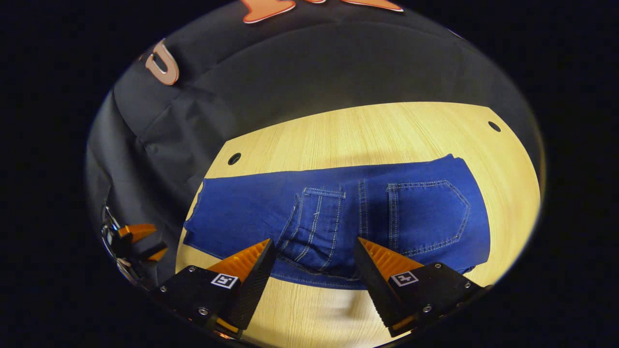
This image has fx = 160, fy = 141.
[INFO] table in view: Yep
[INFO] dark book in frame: Nope
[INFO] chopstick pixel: Chopstick not found
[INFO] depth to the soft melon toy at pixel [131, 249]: No soft melon toy in this image
